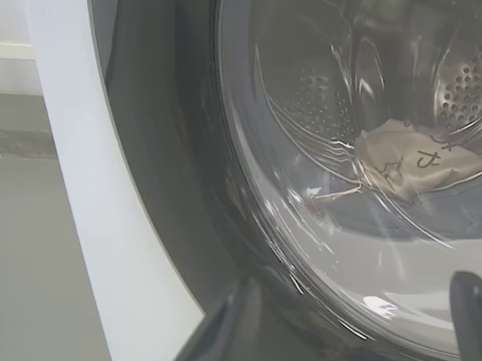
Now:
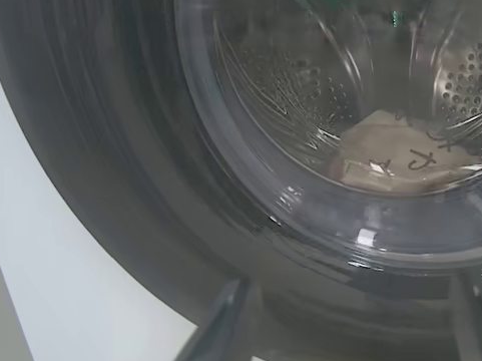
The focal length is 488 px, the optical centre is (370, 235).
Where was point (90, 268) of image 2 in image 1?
[160, 259]
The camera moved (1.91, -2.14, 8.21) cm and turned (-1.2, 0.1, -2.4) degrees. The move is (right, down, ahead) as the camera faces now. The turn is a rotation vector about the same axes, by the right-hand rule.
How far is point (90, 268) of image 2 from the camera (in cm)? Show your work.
In image 1: (160, 259)
Lens distortion: small
Without the rotation = (160, 259) rotated by (1.2, -0.1, 2.4) degrees = (159, 240)
Shift in x = 159 - 90 = 69 px
Pixels from centre = 159 - 370 = -211 px
Depth = (focal length * move right - pixels from centre * move ahead) / shift = (488 * 1.91 - (-211) * 8.21) / 69 = (932.08 - (-1732.31)) / 69 = 2664.39 / 69 = 38.6 cm
